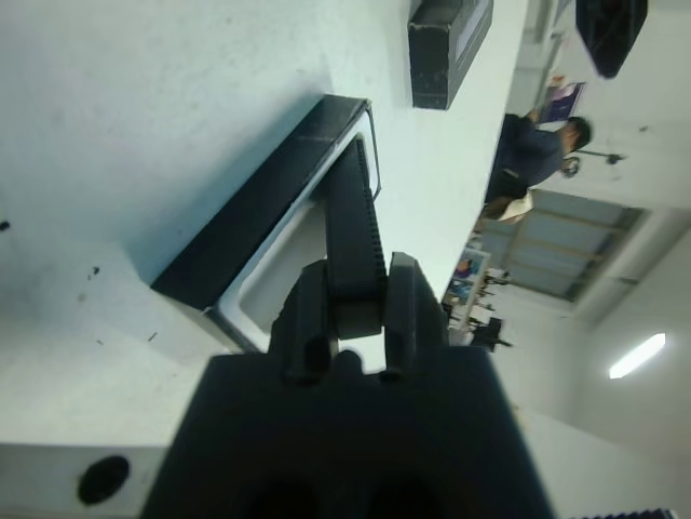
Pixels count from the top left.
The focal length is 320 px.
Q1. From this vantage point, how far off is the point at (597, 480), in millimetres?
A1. Approx. 3428 mm.

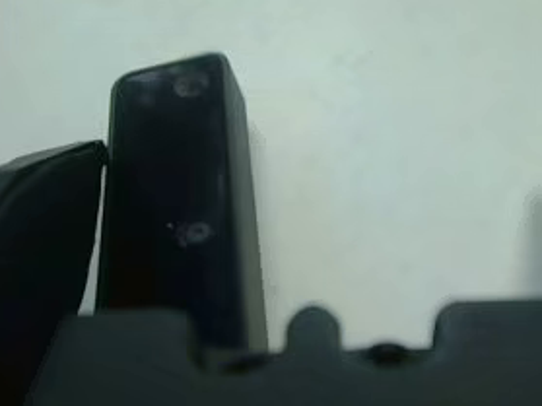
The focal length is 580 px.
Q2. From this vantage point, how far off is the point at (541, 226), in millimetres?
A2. Approx. 122 mm.

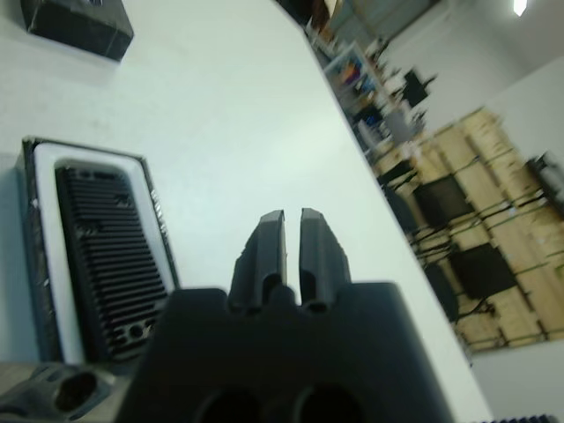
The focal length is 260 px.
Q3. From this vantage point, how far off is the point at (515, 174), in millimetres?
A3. Approx. 2903 mm.

